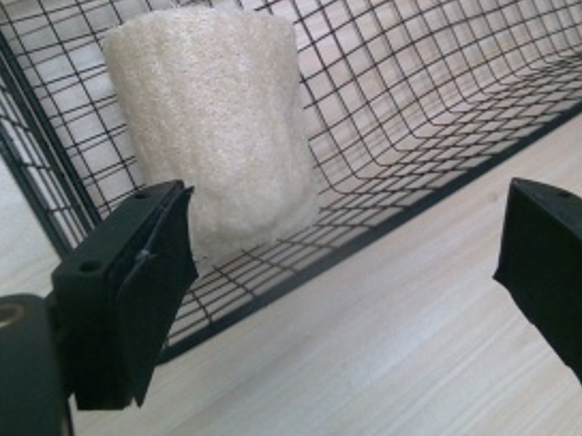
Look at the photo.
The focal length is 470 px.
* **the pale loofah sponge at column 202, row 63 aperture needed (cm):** 5.4
